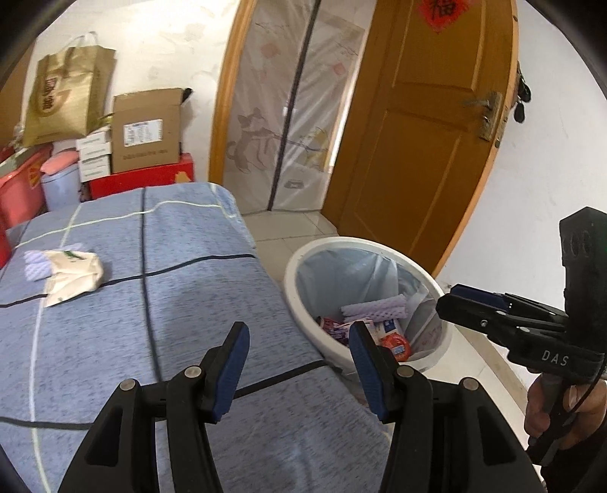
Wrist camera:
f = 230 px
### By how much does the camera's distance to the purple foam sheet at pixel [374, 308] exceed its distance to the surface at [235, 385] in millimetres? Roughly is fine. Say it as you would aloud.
Two hundred seventy-eight millimetres

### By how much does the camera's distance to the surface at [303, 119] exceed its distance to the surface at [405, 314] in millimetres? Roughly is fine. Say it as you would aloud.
Eight hundred thirty-four millimetres

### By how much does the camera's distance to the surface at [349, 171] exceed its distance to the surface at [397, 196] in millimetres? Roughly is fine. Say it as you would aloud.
Four hundred two millimetres

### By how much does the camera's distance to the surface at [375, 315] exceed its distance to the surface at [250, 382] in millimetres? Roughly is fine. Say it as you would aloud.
One hundred ninety-five millimetres

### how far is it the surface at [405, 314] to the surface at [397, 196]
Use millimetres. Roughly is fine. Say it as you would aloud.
Seven hundred thirty-one millimetres

